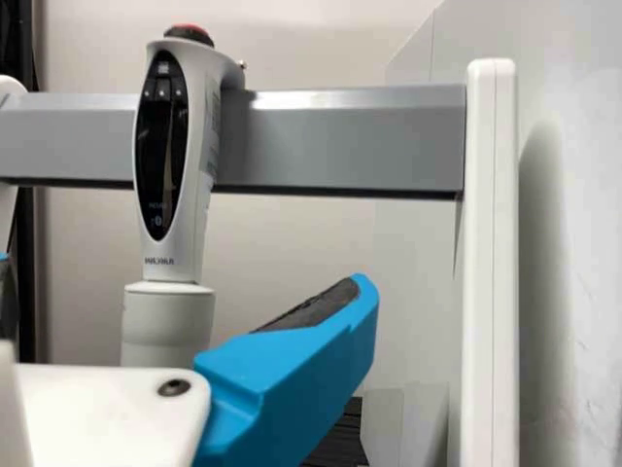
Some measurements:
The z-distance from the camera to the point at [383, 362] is 16.7 inches.
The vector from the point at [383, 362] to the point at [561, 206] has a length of 11.0 inches.
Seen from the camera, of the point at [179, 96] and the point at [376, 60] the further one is the point at [376, 60].
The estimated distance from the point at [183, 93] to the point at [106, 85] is 34.7 inches.
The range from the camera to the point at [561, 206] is 7.3 inches.
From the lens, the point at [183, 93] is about 6.9 inches away.
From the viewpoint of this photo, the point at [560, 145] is 7.4 inches away.
